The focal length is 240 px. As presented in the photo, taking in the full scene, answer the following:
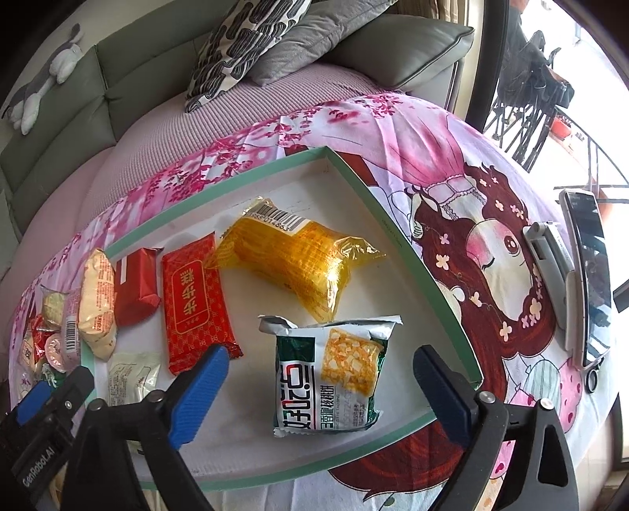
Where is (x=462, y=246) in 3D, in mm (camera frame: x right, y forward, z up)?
(119, 174, 25)

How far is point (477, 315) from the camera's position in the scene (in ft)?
0.485

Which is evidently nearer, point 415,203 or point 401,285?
point 401,285

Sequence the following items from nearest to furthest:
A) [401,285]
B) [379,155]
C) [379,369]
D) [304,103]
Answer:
[379,369], [401,285], [379,155], [304,103]

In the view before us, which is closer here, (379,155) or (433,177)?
(433,177)

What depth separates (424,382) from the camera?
0.302 feet

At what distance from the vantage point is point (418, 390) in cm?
13.1

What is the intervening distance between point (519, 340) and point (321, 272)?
0.524 ft

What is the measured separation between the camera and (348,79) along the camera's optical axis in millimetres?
372

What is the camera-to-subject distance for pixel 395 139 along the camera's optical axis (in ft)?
0.824

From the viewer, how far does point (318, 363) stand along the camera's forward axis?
4.14 inches

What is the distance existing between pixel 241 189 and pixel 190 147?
0.701 ft

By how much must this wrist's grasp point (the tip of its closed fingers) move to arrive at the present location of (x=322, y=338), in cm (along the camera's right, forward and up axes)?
(0.0, -2.4, 0.9)

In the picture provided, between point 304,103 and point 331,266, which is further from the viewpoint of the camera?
point 304,103

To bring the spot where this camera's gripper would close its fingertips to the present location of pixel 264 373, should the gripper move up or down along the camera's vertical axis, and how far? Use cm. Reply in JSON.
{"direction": "down", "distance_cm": 2.7}

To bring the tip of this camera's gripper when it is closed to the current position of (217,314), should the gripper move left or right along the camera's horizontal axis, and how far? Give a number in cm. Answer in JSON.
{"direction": "left", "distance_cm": 7.2}

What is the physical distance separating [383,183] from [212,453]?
27.2 centimetres

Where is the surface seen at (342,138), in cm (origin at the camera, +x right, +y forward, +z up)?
(2.9, 26.2, 17.0)

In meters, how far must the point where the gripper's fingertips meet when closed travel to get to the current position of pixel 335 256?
0.051

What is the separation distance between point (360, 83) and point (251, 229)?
44.5 cm

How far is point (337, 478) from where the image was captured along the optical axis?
11.2cm

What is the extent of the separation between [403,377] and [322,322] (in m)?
0.063

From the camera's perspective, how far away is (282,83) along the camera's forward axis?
363 mm

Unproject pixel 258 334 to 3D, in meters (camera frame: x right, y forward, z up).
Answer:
(-0.042, 0.161, -0.040)

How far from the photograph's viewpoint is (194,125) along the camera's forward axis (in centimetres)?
33.5

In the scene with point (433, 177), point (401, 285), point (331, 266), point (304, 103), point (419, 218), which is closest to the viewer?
point (331, 266)

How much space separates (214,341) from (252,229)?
0.079 m
